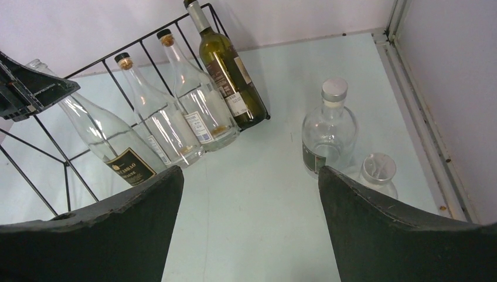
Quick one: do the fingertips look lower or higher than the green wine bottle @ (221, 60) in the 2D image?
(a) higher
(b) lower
b
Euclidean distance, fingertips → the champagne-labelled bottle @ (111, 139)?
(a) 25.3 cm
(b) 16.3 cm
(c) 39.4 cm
c
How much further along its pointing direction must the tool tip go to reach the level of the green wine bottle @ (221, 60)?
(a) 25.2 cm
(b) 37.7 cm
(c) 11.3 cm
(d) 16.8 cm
b
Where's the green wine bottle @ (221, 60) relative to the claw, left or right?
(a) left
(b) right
a
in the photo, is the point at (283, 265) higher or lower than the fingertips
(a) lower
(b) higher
a
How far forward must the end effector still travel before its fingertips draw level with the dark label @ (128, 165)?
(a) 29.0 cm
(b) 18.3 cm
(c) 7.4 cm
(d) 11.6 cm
b
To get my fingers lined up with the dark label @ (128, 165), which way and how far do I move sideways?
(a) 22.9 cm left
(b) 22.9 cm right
a
